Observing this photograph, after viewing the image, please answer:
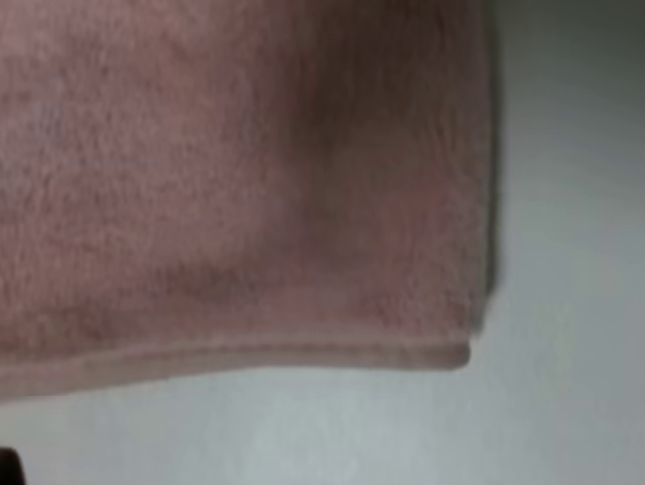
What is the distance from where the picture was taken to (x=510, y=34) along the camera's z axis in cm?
18.9

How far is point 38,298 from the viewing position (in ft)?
0.682

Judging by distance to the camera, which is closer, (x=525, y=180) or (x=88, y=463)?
(x=525, y=180)

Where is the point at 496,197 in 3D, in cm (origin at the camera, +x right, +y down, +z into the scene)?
(3.5, -0.9, 19.5)

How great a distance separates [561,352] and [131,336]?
91 mm

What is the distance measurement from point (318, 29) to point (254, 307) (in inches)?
2.25

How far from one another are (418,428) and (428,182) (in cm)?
5.4

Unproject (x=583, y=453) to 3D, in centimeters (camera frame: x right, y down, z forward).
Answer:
(5.6, 4.5, 20.2)

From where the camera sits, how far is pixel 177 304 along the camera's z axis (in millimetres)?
203

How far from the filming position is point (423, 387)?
20.5 centimetres

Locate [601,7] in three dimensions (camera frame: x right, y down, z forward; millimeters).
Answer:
(54, -45, 185)

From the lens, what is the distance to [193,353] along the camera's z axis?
20.5 cm

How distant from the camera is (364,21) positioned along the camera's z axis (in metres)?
0.190

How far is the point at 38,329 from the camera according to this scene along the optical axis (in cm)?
20.7

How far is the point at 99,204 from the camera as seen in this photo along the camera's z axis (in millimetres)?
204

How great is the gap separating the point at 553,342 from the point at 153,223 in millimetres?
87

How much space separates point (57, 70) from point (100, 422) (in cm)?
7.7

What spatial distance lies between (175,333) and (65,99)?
52 millimetres

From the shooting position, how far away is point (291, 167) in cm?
19.7

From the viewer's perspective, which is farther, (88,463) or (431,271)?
(88,463)
